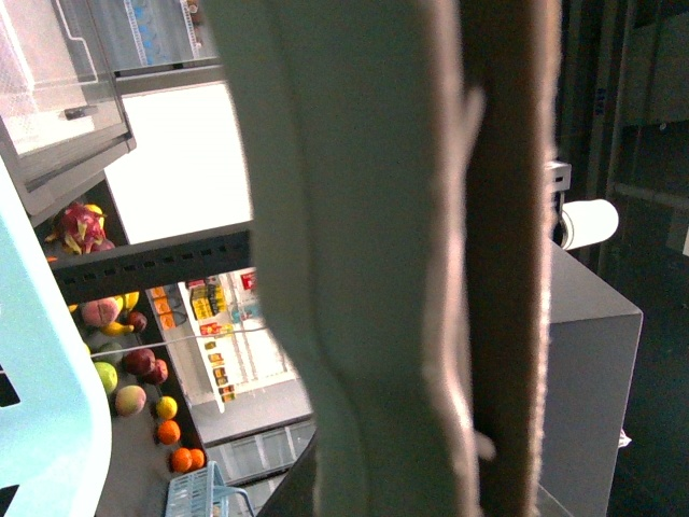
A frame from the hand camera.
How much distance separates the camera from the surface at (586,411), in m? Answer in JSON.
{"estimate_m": 0.250}
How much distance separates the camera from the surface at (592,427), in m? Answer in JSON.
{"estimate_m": 0.256}
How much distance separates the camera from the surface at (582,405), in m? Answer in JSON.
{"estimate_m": 0.248}
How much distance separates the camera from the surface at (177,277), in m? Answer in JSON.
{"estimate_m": 0.592}
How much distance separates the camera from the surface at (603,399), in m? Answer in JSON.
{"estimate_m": 0.248}
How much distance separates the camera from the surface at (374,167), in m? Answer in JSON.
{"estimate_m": 0.051}
